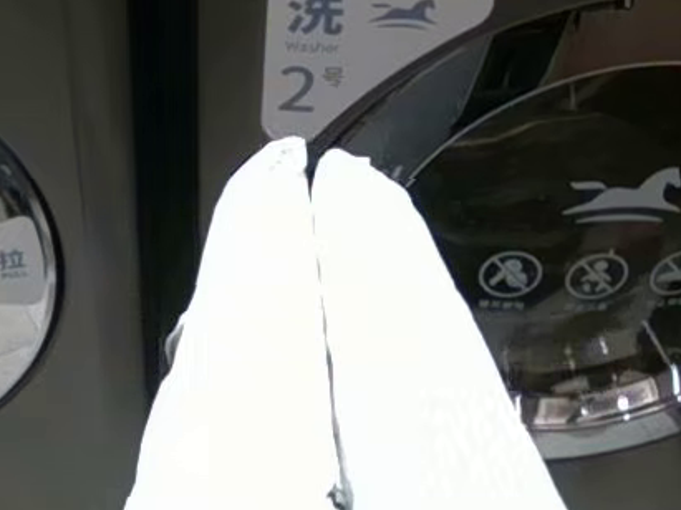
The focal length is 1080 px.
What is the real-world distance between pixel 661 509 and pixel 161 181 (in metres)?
0.717

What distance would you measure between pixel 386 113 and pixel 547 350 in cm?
34.5

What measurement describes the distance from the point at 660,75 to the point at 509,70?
0.380 ft

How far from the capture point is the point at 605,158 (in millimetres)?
890

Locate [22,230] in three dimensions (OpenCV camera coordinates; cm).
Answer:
(-26.4, -2.0, 88.0)

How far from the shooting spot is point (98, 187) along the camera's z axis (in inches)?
34.43

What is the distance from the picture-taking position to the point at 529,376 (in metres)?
1.085

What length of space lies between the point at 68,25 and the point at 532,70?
333 mm

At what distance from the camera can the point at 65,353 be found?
100.8cm

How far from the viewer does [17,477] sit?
3.740ft

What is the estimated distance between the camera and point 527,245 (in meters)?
0.951

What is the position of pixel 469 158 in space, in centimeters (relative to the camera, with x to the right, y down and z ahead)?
(9.7, -7.6, 86.8)

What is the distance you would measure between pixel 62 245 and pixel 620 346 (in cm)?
52.9

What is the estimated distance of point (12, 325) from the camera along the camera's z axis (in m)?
0.956

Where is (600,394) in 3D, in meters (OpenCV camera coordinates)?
(0.251, 0.137, 1.110)

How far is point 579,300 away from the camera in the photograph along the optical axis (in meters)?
1.005

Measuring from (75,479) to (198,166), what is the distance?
0.446 meters

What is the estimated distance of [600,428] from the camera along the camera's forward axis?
1128 mm
